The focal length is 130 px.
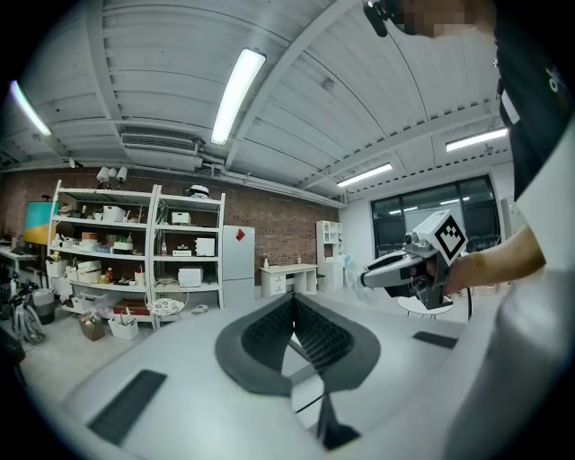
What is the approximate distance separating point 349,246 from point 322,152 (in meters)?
3.061

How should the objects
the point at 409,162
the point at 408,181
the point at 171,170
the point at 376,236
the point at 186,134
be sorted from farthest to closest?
the point at 376,236, the point at 408,181, the point at 409,162, the point at 171,170, the point at 186,134

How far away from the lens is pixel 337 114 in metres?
1.429

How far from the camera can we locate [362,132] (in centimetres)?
168.1

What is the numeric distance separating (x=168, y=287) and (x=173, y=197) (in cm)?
126.1

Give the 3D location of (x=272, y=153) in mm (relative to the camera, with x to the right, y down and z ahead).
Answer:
(-311, -1389, 2285)

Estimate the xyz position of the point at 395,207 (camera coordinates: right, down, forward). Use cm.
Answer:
(306.9, -63.3, 332.3)

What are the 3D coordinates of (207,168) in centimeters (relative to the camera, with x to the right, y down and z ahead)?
(-157.7, -117.0, 226.5)

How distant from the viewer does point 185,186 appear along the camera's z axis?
211.6 cm

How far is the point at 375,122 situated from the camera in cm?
143.9

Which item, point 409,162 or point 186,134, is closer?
point 186,134

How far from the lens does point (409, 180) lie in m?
2.821

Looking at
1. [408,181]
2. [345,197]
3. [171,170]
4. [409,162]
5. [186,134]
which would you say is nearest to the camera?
[186,134]

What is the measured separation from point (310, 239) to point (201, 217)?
2698mm

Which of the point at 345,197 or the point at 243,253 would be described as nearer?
the point at 243,253

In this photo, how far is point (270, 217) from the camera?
3084 mm

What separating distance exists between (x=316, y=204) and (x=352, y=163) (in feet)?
6.132

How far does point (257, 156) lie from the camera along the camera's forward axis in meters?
2.363

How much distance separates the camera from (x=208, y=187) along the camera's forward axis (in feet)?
7.799

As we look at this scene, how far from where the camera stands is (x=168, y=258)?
1.435 m

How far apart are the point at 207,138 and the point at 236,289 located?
2.468 m

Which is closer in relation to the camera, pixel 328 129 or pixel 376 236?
pixel 328 129

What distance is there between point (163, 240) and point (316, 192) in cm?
398.1
